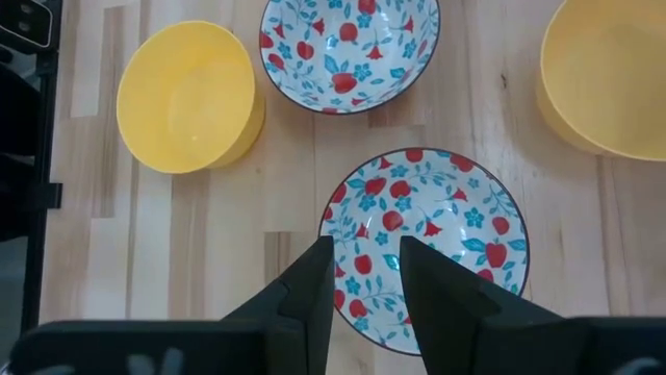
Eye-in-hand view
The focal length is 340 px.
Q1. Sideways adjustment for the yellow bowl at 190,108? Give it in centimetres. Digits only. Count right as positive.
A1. -13.9

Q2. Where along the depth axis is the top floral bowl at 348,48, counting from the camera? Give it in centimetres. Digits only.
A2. 26.8

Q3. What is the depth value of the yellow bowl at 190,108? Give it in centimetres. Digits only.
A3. 30.1

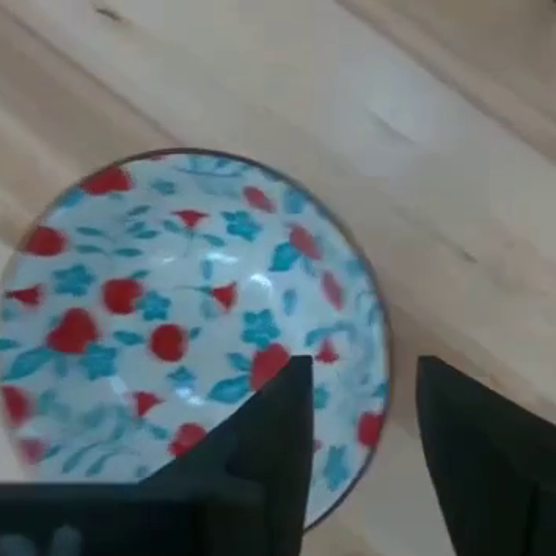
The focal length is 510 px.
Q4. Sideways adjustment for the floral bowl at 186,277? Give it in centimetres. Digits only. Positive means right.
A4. -5.9

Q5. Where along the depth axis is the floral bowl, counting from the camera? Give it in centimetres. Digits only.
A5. 18.8

